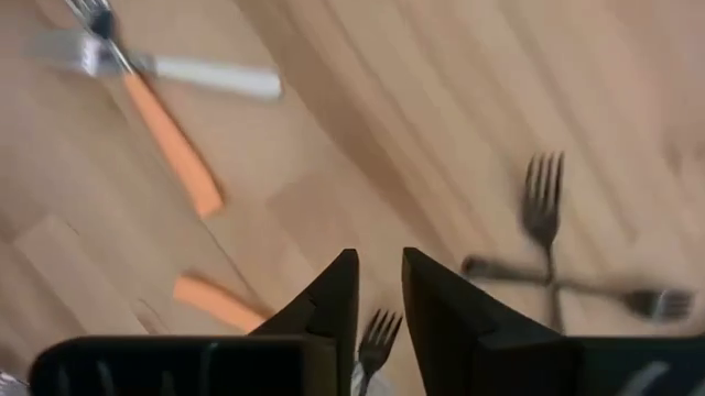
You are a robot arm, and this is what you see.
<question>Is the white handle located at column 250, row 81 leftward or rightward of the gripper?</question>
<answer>left</answer>
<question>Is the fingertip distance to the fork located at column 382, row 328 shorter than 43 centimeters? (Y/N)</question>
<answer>Y</answer>
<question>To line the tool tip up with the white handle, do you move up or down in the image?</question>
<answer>up</answer>
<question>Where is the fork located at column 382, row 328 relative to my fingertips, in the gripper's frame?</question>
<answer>right: 1.4 centimeters, down: 13.3 centimeters and forward: 12.5 centimeters</answer>
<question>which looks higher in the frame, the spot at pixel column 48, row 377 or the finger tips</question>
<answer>the finger tips</answer>
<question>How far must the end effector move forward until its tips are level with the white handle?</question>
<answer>16.1 centimeters</answer>
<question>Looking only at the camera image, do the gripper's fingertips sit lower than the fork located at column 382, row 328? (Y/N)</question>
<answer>N</answer>
